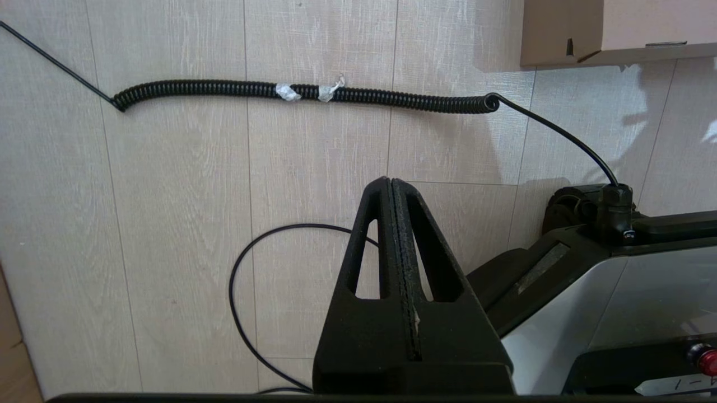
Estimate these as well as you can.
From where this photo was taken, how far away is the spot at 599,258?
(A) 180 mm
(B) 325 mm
B
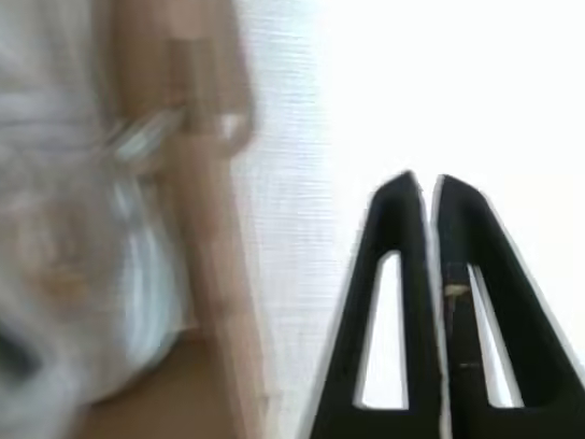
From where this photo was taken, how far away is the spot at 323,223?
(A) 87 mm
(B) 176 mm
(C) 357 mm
C
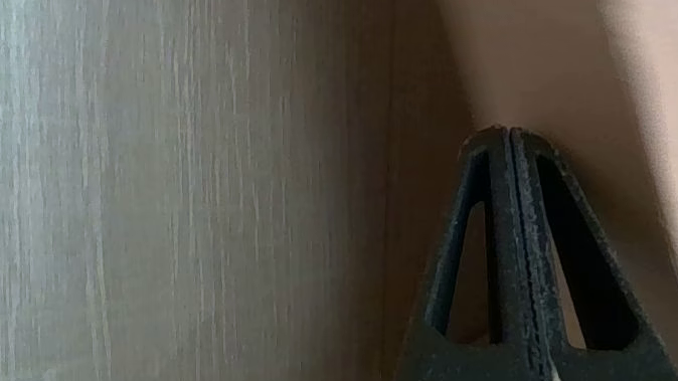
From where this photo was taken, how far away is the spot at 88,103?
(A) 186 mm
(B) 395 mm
A
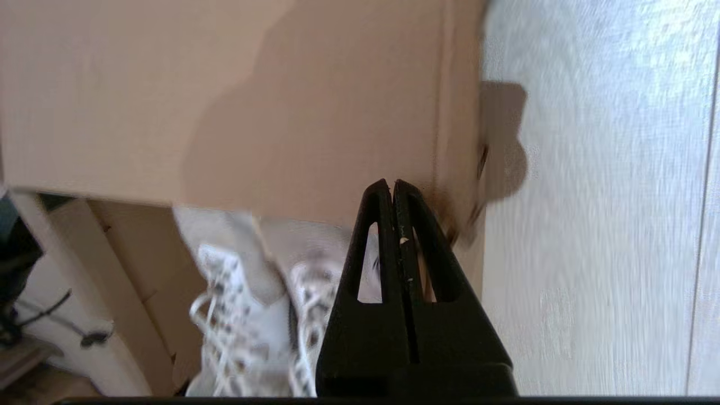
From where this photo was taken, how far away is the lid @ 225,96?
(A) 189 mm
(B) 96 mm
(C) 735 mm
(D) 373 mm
A
